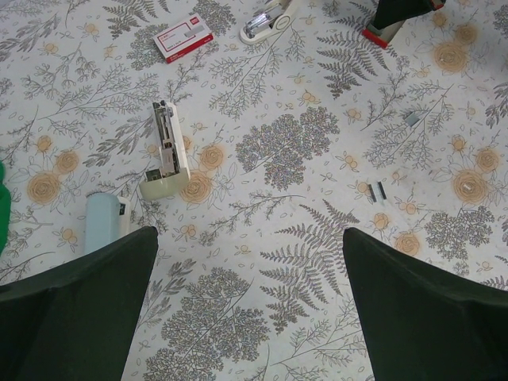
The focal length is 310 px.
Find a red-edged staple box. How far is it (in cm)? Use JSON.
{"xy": [186, 36], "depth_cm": 39.0}
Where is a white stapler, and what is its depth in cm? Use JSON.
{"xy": [167, 180], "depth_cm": 25.3}
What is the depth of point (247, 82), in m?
0.390
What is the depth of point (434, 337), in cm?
7.5
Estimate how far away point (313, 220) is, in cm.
35.7
